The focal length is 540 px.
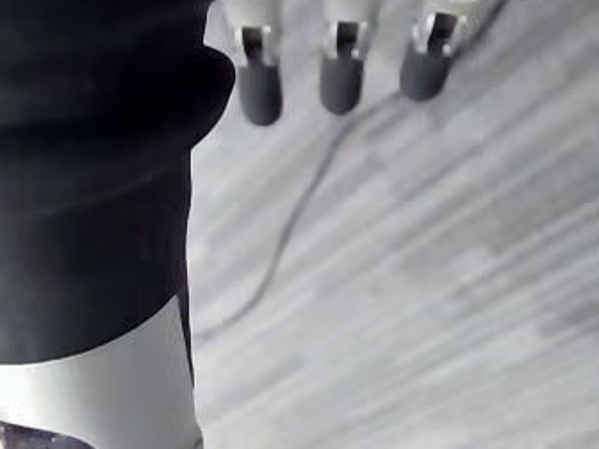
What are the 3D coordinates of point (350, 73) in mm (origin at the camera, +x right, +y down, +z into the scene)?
(17, -49, 170)

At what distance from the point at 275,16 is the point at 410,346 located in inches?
25.51

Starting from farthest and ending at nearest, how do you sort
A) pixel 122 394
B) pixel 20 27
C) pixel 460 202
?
pixel 460 202 > pixel 122 394 > pixel 20 27

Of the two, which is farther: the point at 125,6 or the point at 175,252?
the point at 175,252

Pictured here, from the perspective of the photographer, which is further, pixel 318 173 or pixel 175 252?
pixel 318 173

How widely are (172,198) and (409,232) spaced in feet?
2.21

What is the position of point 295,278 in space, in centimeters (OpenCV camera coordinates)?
(-0.4, 8.3, 85.3)

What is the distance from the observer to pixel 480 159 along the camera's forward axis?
654 mm

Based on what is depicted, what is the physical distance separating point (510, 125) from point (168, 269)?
63.5cm

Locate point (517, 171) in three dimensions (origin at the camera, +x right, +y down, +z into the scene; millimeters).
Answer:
(266, -65, 627)

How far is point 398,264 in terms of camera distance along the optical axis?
734mm

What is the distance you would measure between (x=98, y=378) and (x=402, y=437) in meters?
0.74

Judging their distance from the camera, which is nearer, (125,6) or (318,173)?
(125,6)

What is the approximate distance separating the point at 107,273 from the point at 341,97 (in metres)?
0.14

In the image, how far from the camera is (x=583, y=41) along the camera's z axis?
1.878 ft

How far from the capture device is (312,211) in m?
0.82

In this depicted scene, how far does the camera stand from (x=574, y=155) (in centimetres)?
58.5

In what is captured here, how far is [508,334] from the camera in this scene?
643 millimetres

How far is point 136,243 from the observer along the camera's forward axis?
2.55 inches

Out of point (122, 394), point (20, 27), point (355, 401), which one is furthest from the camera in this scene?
point (355, 401)

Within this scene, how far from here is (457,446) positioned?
690mm

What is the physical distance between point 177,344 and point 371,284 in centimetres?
69.8

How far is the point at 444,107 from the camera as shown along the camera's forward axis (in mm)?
683
